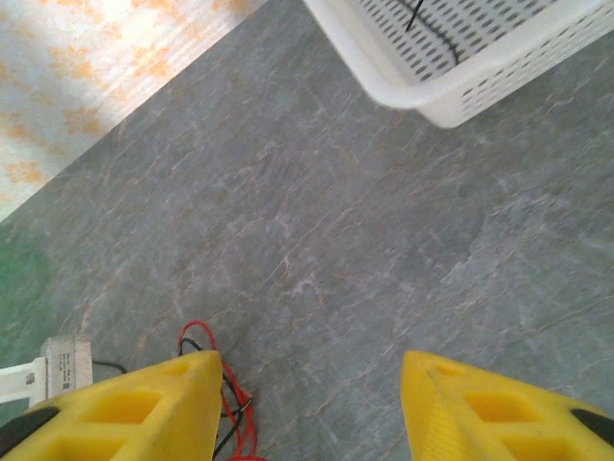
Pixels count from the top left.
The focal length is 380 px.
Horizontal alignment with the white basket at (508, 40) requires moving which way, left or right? right
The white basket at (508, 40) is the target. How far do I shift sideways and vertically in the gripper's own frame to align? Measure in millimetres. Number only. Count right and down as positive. 105, -75
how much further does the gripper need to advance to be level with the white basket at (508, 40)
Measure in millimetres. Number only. 152
